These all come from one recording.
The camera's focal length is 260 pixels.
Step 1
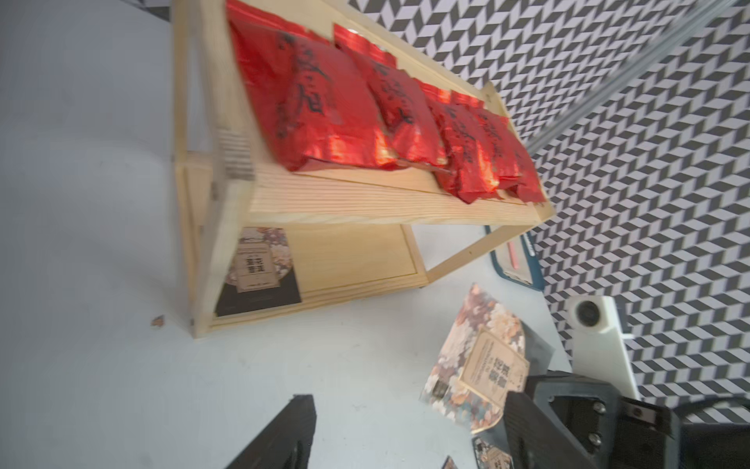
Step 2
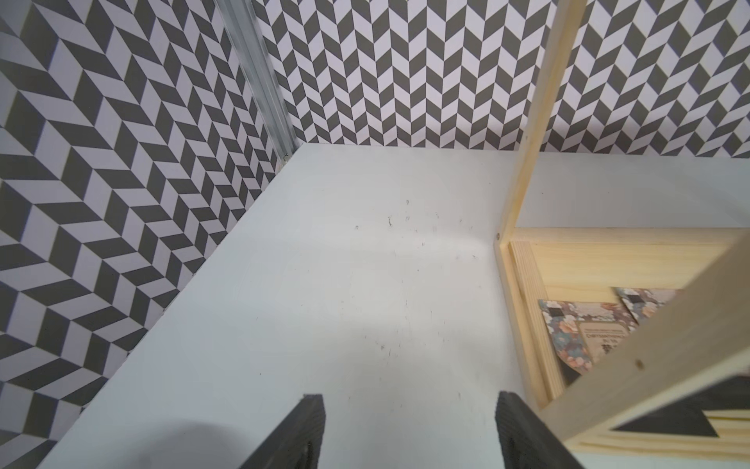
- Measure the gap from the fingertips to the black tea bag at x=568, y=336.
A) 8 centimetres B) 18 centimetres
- B
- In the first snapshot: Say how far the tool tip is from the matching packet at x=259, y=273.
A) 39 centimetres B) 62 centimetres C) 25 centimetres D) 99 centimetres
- C
